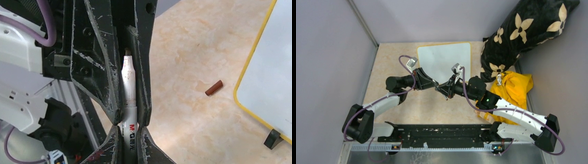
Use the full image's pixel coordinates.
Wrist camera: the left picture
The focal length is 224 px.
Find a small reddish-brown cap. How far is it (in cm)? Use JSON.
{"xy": [213, 87], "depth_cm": 46.9}
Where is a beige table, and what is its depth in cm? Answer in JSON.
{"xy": [187, 114], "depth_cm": 47.2}
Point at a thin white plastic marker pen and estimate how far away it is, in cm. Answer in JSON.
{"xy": [128, 91], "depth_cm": 12.7}
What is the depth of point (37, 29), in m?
0.269
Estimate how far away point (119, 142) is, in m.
0.115
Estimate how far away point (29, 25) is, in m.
0.268
